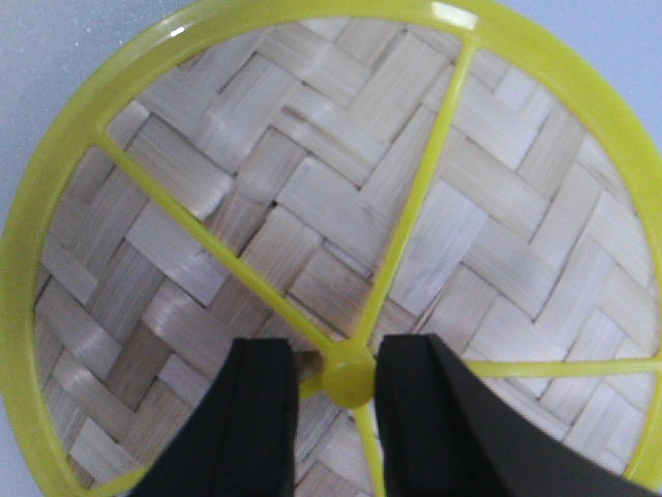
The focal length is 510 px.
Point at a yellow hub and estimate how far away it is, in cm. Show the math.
Position in the image: (348, 375)
Opposite edges: (348, 341), (348, 407)
Apparent size = 407 - 341 = 66 px
True size ~ 1.6 cm
Depth = focal length * true size / apparent size = 510 * 1.6 / 66 = 12.4 cm
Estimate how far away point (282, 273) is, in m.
0.138
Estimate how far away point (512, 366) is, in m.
0.144
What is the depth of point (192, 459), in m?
0.075
